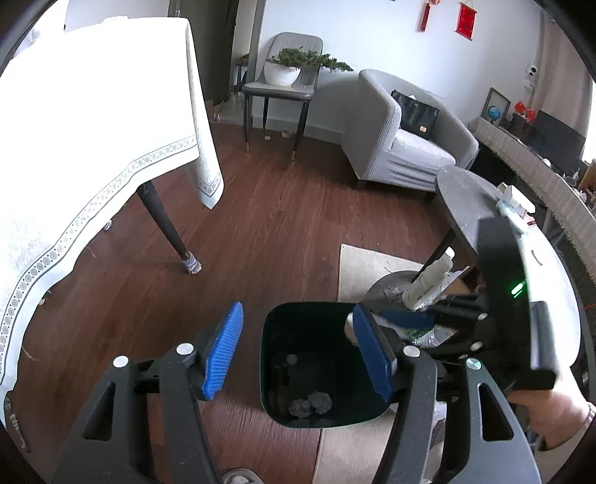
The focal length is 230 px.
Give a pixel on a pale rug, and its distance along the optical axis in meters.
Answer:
(365, 268), 0.838 meters

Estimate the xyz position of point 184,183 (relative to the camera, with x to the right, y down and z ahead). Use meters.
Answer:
(-0.566, -0.319, 1.030)

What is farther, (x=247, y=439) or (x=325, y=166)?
(x=325, y=166)

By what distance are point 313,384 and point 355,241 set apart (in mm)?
594

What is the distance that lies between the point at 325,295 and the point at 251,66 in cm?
161.8

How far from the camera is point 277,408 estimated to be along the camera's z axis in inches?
18.13

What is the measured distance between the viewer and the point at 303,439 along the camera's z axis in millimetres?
428

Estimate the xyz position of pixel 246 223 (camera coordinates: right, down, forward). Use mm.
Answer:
(-200, -95, 905)

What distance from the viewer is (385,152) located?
0.949 m

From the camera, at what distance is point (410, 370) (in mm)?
66

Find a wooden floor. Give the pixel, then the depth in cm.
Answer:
(291,231), 90.9 cm

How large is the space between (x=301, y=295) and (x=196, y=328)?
1.127ft

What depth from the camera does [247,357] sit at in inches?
22.17

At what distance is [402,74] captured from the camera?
1116mm

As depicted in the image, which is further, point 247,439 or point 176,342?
point 176,342

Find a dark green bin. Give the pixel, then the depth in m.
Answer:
(320, 357), 0.572 m

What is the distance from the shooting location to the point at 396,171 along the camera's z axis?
41.01 inches

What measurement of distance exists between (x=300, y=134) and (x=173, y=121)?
3.379 ft

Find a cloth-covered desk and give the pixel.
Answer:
(93, 123)

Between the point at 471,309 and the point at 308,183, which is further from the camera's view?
the point at 308,183

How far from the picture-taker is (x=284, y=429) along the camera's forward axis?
1.451 ft
